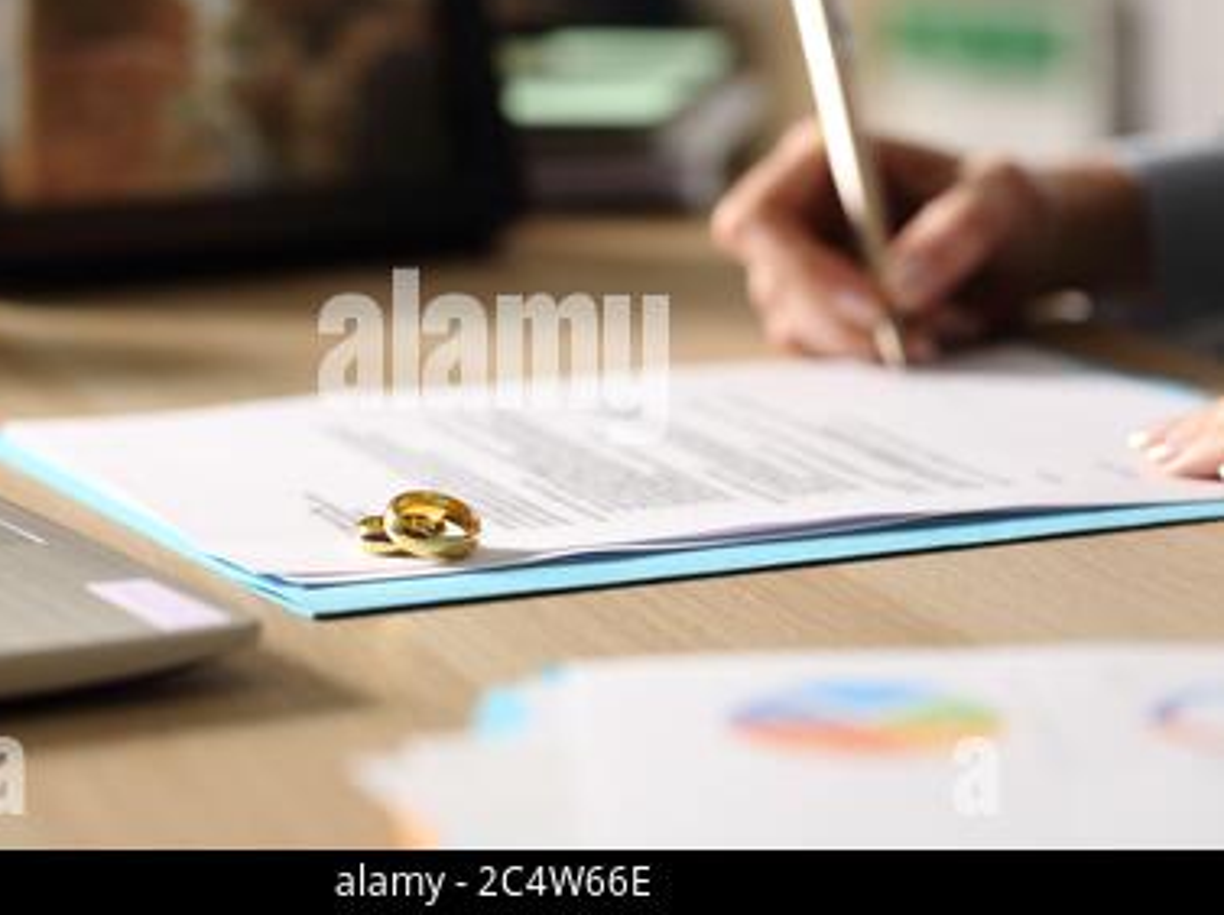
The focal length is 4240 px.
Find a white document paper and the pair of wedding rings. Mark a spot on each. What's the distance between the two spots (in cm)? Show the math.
White document paper: at (634, 485), depth ≈ 100.1 cm
Pair of wedding rings: at (423, 527), depth ≈ 94.5 cm
Offset in the image plane ≈ 5.0 cm
Depth offset = 100.1 - 94.5 = 5.6 cm
Total distance = √(offset in the image plane² + depth offset²) = √(5.0² + 5.6²) = 7.5 cm
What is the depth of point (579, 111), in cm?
142.2
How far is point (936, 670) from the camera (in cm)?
86.5
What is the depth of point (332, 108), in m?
1.288
